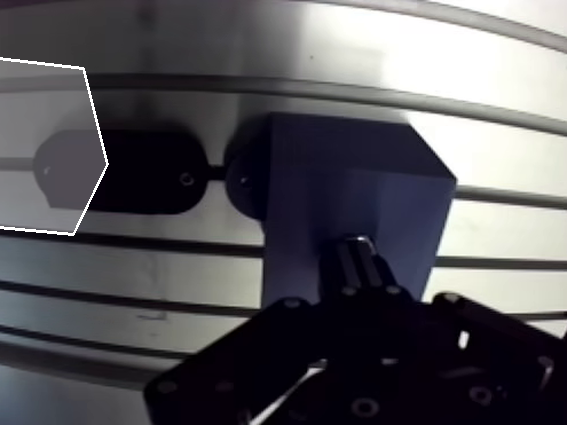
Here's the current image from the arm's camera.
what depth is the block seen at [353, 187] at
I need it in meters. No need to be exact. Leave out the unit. 0.17
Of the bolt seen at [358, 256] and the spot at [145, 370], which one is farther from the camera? spot at [145, 370]
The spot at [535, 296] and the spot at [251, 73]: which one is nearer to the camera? spot at [251, 73]
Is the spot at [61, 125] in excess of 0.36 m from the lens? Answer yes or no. no
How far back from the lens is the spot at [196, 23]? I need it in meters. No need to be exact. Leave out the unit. 0.20
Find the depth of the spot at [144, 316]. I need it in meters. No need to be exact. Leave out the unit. 0.29
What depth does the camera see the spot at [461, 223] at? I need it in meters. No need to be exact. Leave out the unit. 0.26
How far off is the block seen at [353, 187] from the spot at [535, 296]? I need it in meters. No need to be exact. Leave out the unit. 0.22
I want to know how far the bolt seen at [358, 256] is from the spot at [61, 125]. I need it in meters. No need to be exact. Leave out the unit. 0.18
